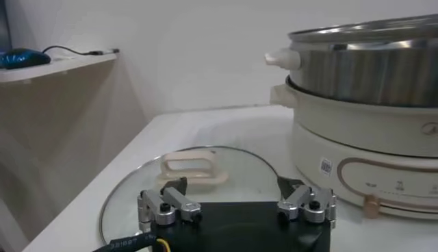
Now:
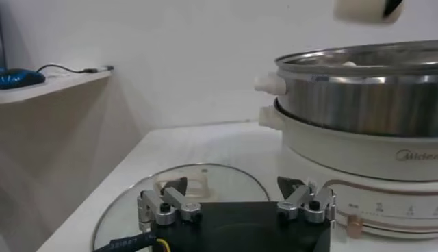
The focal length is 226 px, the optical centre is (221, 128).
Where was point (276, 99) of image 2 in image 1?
[289, 77]
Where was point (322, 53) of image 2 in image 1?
[338, 29]
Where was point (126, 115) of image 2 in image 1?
[133, 99]
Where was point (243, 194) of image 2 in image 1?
[252, 175]
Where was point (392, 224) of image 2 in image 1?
[413, 204]
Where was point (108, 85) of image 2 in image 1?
[114, 69]
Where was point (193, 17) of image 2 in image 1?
out of view
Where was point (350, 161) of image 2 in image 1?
[369, 136]
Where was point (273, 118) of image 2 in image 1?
[285, 95]
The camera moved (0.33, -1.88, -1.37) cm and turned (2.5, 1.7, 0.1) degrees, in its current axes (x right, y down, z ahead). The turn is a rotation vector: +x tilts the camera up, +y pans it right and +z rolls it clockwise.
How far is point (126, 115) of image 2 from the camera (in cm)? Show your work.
Match in image 1: (133, 99)
Lens distortion: small
Corrected for the turn = (133, 99) rotated by (-2.5, -1.7, -0.1) degrees = (126, 109)
Parallax in y = 109 - 115 = -6 px, too small to triangulate
Depth ~ 75.0 cm
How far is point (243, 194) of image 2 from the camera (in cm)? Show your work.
Match in image 1: (252, 175)
Lens distortion: small
Corrected for the turn = (252, 175) rotated by (-2.5, -1.7, -0.1) degrees = (246, 185)
Parallax in y = 185 - 194 = -9 px, too small to triangulate
Depth ~ 39.8 cm
